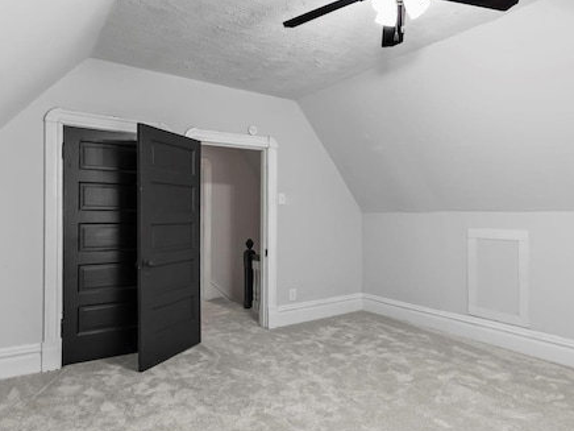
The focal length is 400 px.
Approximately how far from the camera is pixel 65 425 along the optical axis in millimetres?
2381

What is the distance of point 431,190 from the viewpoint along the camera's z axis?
4.18 metres

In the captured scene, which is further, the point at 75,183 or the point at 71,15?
the point at 75,183

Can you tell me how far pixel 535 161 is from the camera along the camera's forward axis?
3176 mm

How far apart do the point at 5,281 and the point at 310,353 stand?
2512mm

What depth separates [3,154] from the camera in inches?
124

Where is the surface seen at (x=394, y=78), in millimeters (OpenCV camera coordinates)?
(954, -1207, 3526)

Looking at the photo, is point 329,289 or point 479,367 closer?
point 479,367

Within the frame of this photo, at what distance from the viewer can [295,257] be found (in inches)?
182

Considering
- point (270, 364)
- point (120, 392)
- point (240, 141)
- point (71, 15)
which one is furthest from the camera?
point (240, 141)

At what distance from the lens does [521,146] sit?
3171 mm

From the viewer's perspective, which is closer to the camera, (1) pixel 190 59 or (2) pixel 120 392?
(2) pixel 120 392

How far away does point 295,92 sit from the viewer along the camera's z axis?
433 cm

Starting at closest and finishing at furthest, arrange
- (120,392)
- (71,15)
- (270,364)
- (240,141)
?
(71,15) → (120,392) → (270,364) → (240,141)

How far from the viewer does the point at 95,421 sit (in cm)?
242

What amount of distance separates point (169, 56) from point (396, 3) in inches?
82.6

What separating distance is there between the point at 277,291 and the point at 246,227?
159 centimetres

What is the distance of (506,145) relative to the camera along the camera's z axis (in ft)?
10.7

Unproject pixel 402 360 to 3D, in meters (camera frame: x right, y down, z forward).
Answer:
(0.99, 1.24, 3.35)

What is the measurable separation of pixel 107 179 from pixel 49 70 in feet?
3.28

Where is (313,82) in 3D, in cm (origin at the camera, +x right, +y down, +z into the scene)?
(27, -131, 398)

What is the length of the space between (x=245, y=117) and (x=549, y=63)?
2.76 meters

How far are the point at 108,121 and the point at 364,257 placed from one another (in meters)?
3.33
